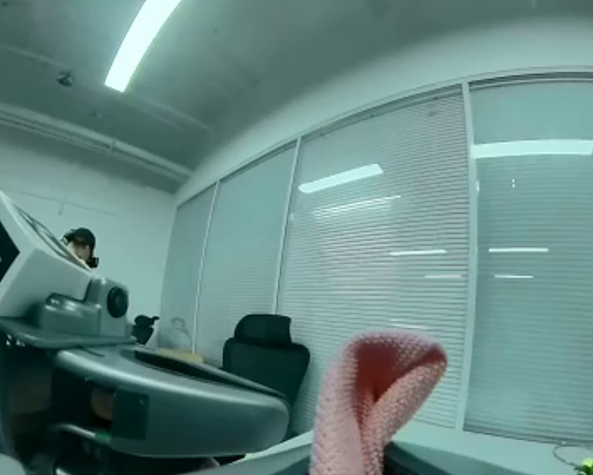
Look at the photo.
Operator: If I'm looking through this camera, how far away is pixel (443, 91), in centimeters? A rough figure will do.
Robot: around 114 cm
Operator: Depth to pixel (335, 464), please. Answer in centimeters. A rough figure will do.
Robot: around 6 cm
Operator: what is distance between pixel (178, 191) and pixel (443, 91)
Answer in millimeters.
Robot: around 2963 mm
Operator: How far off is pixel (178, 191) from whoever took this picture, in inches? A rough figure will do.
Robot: around 126 in
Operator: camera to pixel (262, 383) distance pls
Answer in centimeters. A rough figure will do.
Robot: around 113 cm
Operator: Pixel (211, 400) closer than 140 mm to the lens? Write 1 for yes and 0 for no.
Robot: 1
